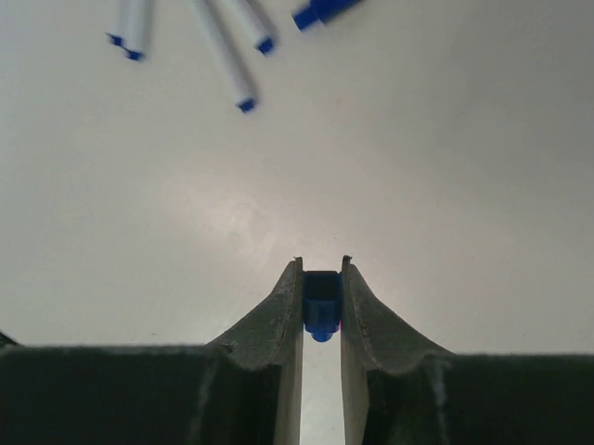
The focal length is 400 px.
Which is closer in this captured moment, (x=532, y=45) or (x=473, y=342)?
(x=532, y=45)

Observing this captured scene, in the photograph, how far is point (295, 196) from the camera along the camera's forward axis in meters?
0.22

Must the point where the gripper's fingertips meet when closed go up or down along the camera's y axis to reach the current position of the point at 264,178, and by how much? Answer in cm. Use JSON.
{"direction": "up", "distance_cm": 4.2}

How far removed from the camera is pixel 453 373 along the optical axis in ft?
0.10

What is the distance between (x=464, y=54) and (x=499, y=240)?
9.5 centimetres

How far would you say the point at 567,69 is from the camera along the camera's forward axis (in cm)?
17.1

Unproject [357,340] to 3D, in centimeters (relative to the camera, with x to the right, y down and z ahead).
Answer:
(1.2, 2.3, 7.8)

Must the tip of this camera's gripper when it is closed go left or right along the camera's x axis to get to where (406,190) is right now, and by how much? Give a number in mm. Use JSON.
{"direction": "right", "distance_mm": 48}

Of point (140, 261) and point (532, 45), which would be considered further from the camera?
point (140, 261)

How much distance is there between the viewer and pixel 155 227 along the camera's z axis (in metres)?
0.26

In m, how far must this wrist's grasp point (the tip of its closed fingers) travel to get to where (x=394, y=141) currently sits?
0.09

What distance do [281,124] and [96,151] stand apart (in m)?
0.12

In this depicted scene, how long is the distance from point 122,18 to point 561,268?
268 millimetres

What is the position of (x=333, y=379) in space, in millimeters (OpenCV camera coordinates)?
(24, 101, 255)

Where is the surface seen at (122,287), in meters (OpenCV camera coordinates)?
(-0.116, 0.044, 0.277)

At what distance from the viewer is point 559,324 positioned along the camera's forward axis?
20.6 centimetres

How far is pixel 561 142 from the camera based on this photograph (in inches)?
7.11

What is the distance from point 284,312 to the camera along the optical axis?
0.10 metres

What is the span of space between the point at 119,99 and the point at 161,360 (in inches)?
9.25

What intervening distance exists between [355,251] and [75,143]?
0.18m

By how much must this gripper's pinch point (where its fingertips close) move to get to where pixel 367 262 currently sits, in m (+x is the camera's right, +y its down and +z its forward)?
(0.030, 0.006, 0.076)

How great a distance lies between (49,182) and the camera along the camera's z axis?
0.872 feet

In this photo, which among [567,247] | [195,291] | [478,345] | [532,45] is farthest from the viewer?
[195,291]

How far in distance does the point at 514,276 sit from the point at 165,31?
8.93 inches

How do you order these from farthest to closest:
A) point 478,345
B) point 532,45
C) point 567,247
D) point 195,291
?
point 195,291
point 478,345
point 567,247
point 532,45

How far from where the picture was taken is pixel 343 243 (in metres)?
0.23
